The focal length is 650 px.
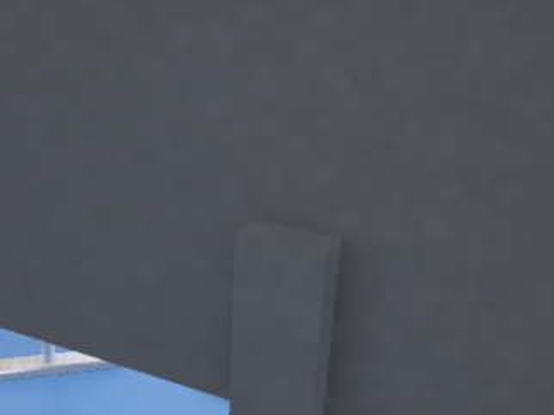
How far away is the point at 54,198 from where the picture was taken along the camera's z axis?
44.9 cm

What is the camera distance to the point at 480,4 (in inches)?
12.30

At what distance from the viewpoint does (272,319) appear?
373mm

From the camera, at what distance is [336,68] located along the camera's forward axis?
0.35 metres

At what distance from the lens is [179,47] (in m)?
0.38

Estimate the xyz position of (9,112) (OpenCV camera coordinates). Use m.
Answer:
(-0.184, -0.064, 0.443)

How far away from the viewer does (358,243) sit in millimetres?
368

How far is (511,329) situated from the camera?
1.140ft

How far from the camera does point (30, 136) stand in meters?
0.44

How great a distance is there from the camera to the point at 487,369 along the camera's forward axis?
0.36 meters
